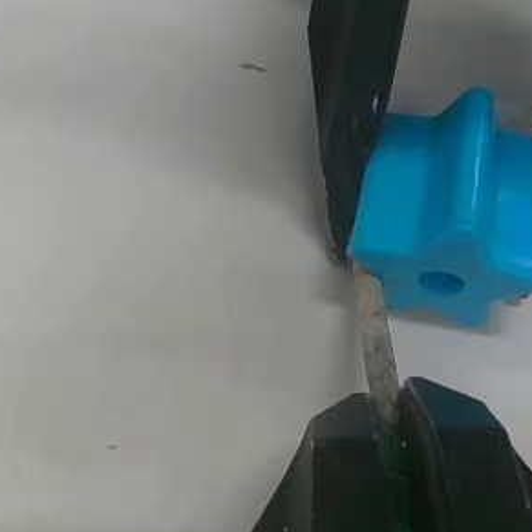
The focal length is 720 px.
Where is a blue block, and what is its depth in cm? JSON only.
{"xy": [450, 225], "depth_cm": 11.2}
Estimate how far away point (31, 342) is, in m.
0.123
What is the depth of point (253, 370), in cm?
12.6
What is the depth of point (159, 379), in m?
0.122
